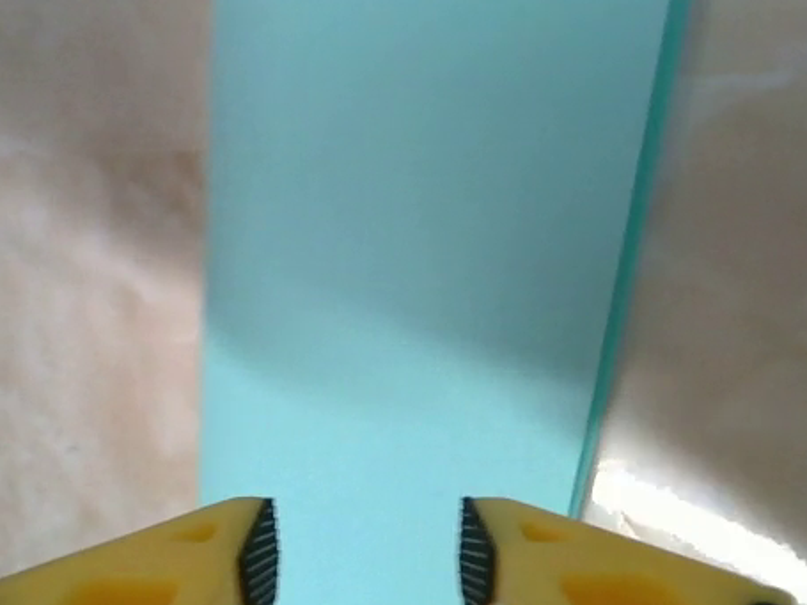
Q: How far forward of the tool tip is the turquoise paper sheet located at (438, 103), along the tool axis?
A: Approximately 5.2 cm.
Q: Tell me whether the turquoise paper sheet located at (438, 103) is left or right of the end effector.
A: Pretty sure it's right.
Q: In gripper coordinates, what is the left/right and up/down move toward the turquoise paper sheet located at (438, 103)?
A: Move the gripper 1.2 cm to the right and 4.5 cm up.
